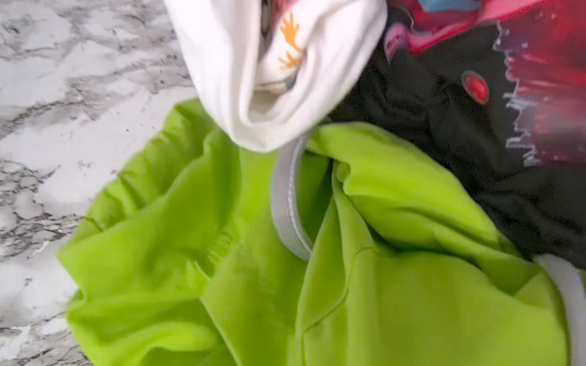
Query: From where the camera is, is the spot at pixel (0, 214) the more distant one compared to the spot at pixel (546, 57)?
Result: Yes.
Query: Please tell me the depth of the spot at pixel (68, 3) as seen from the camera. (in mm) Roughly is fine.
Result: About 408 mm.
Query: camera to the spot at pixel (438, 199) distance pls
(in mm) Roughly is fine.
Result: About 139 mm.
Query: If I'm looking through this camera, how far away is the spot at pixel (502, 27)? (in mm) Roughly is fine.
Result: About 141 mm.
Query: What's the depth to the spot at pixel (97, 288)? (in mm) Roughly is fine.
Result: About 219 mm.
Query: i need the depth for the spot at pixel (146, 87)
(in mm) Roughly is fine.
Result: About 349 mm.
